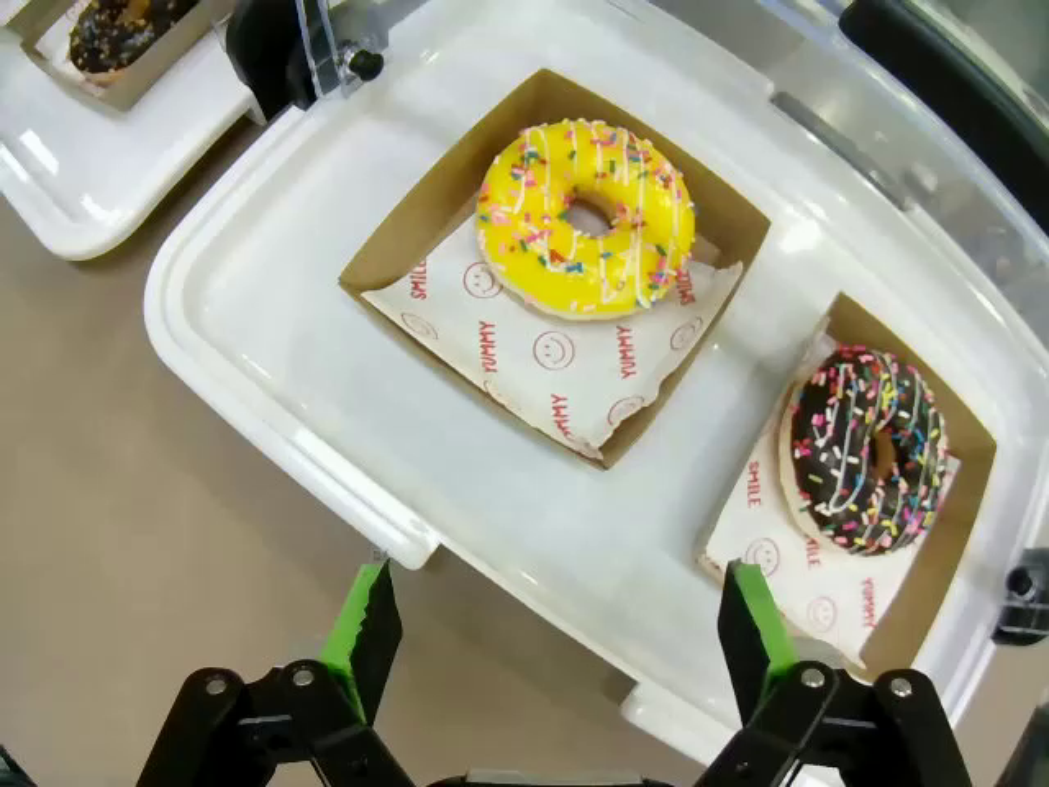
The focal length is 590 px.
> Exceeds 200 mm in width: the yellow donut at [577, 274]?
nope
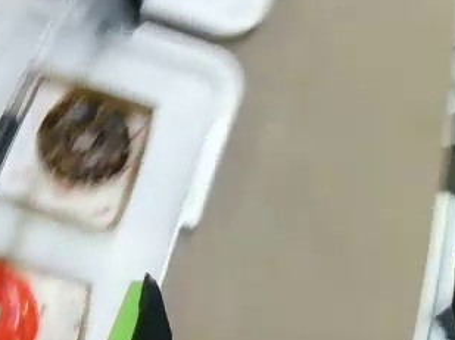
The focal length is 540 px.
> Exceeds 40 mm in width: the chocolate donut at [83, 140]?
yep
